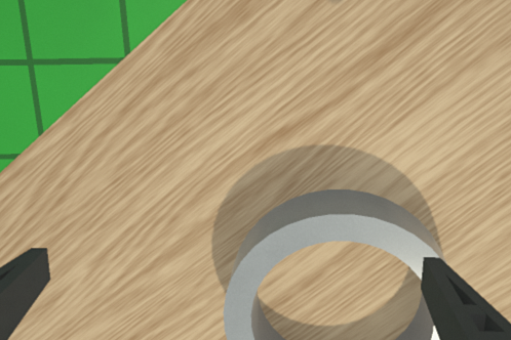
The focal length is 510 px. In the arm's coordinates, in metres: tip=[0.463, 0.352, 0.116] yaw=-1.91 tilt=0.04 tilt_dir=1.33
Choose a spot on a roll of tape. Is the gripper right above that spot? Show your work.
Roll of tape: at (317, 226)
Where the gripper would land: (262, 163)
Offset right in the picture: about 0.024 m
Offset up in the picture: about -0.017 m
Picture right, in the arm's axes = (cos(yaw), sin(yaw)) = (cos(-1.91), sin(-1.91)) = (-0.333, -0.943)
Picture up, in the arm's axes = (-sin(yaw), cos(yaw)) = (0.943, -0.333)
Move = offset right * picture right + offset up * picture up = 0.024 * (-0.333, -0.943) + (-0.017) * (0.943, -0.333) = (-0.024, -0.017) m
New position = tip + move = (0.463, 0.352) + (-0.024, -0.017) = (0.439, 0.335) m
Distance to move = sqrt((-0.024)^2 + (-0.017)^2) = 0.029 m
Lined up (within 0.02 m)? 0.029 >= 0.02, so no
